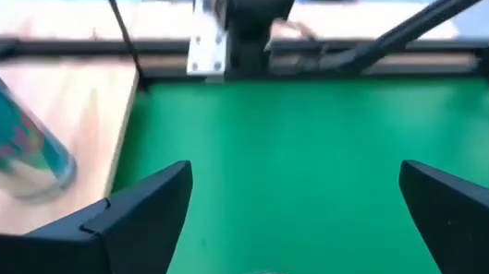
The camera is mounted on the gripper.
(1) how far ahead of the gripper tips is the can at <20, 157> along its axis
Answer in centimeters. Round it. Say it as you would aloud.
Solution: nine centimetres
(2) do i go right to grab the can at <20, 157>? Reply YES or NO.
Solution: NO
